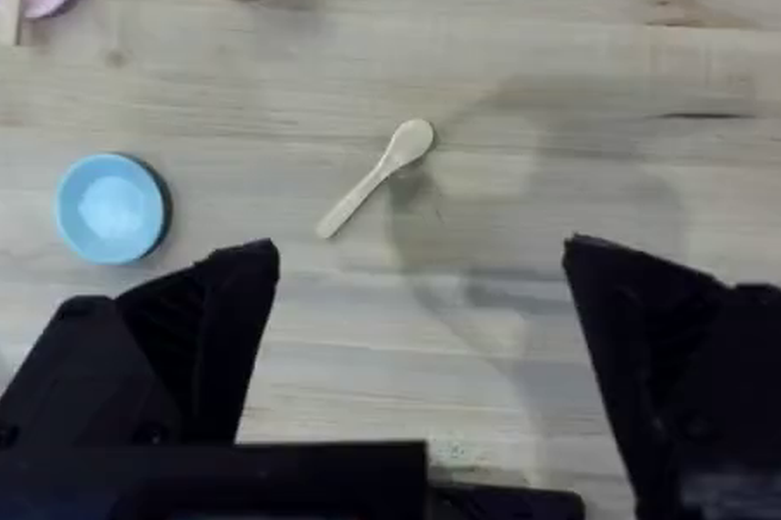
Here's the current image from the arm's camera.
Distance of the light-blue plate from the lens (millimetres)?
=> Roughly 450 mm.
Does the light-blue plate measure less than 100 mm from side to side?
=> Yep
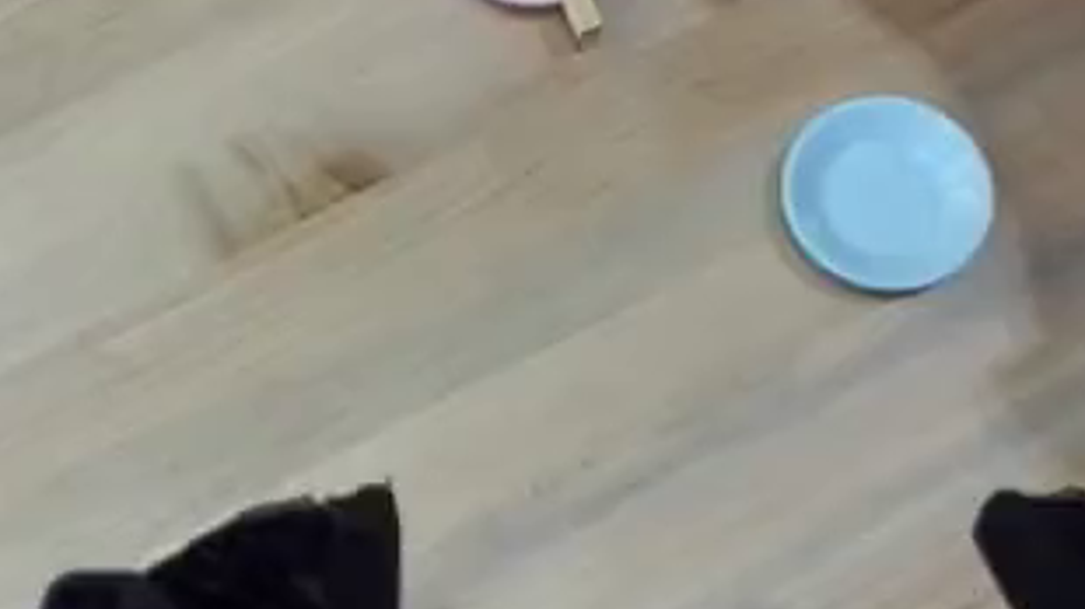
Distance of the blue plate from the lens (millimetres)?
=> Roughly 494 mm.
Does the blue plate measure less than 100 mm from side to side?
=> Yep
